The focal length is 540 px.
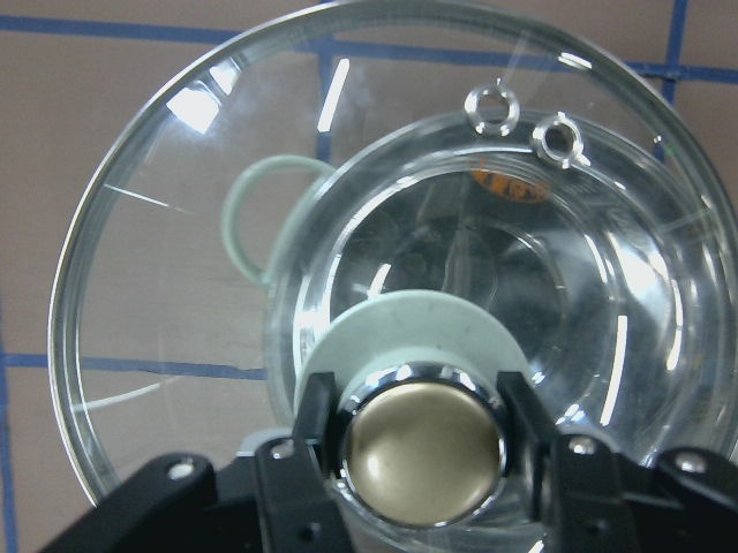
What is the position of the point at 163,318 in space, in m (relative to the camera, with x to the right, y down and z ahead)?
(-0.159, 0.033, 0.399)

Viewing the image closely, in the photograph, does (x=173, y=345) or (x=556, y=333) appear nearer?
(x=556, y=333)

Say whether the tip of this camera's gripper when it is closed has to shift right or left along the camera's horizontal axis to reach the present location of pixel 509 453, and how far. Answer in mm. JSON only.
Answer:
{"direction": "right", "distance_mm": 21}

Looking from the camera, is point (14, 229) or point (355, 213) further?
point (14, 229)

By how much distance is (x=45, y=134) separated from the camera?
37.7 cm

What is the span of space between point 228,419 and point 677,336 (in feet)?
1.042

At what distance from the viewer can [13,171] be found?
380 mm

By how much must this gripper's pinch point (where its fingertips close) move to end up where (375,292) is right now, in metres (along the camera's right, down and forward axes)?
(-0.013, -0.032, 0.044)

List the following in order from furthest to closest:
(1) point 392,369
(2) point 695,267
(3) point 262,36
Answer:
(2) point 695,267
(3) point 262,36
(1) point 392,369

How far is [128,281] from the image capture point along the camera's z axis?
394 millimetres

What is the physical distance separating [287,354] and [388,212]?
6.7 centimetres

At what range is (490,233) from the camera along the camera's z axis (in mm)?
209

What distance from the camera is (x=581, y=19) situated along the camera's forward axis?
36.8 cm

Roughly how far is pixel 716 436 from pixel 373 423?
16.4 cm

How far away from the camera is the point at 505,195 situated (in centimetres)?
20.1

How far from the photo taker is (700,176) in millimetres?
192

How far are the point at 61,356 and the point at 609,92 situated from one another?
0.215 metres

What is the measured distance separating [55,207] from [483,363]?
0.355m

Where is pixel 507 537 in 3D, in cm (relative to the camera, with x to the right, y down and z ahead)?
(5.1, 10.4, 21.2)

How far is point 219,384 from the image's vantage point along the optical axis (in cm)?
40.8

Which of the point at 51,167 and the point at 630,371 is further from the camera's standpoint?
the point at 51,167

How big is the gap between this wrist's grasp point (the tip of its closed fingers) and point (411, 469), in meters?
0.029

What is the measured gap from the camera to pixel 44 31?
366 millimetres

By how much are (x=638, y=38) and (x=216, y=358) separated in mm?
378

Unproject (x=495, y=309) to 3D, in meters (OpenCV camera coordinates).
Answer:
(0.047, 0.014, 0.217)

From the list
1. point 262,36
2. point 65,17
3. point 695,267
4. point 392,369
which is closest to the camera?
point 392,369

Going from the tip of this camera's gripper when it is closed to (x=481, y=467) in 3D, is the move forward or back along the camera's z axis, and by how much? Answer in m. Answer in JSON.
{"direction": "back", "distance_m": 0.027}
